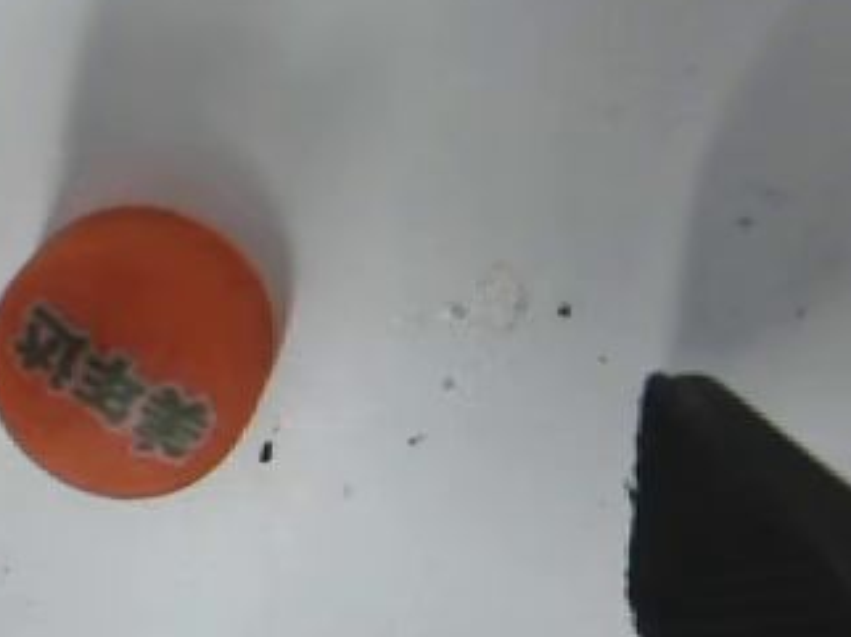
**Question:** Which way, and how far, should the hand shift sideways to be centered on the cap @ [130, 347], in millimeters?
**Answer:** Taken left-right from the claw, the cap @ [130, 347] is located 15 millimeters left.

